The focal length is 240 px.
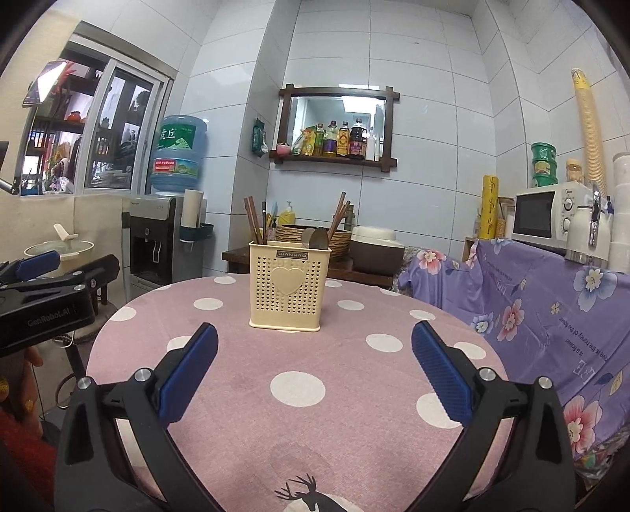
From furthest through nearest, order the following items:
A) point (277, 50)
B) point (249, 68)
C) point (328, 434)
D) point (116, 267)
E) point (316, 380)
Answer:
point (277, 50) → point (249, 68) → point (316, 380) → point (328, 434) → point (116, 267)

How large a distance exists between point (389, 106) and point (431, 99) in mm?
317

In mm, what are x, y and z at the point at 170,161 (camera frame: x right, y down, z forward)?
(-679, -439, 935)

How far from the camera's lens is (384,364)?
1.115 feet

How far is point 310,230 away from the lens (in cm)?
46.3

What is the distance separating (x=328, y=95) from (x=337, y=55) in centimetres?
38.6

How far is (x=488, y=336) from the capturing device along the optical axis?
2.443ft

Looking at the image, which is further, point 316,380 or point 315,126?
point 315,126

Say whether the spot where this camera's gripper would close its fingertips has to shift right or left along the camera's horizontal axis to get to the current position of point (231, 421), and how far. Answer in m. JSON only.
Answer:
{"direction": "left", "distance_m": 0.088}

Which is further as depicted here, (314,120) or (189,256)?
(314,120)

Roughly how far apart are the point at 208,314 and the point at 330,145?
118.5cm

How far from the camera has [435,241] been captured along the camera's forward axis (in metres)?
1.341

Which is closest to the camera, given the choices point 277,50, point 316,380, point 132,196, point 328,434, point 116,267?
point 116,267

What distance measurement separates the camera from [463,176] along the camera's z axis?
1238mm

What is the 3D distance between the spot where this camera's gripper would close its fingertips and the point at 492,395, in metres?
0.096

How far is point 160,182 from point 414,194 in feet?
4.575

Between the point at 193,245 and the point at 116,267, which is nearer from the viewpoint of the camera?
the point at 116,267

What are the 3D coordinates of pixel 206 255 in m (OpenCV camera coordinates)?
(-0.579, 0.002, 1.218)

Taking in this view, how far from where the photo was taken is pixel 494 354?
0.349 m

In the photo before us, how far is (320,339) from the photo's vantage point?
0.411 metres

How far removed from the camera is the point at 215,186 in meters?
1.156

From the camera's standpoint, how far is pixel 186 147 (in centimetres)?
96.1

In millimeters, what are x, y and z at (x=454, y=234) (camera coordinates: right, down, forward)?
(865, -126, 1306)

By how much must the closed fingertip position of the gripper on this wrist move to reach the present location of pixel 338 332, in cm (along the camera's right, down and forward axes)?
(4.6, 11.3, 31.7)

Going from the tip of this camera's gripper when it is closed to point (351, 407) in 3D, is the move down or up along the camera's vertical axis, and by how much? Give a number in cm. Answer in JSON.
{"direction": "down", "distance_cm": 14.6}

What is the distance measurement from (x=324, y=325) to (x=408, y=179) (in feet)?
3.847

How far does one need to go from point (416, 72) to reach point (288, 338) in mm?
1749
